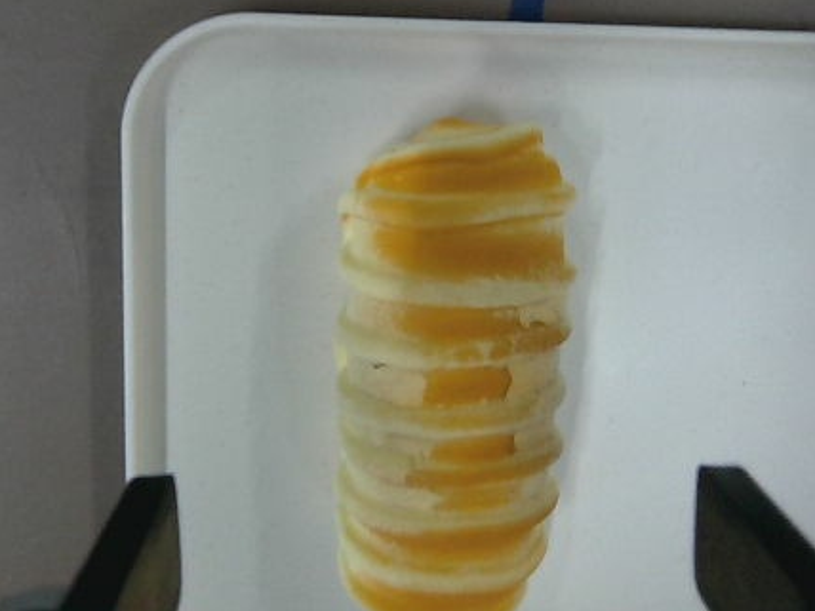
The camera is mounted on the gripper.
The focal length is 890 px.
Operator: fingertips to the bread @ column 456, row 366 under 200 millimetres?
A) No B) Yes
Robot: B)
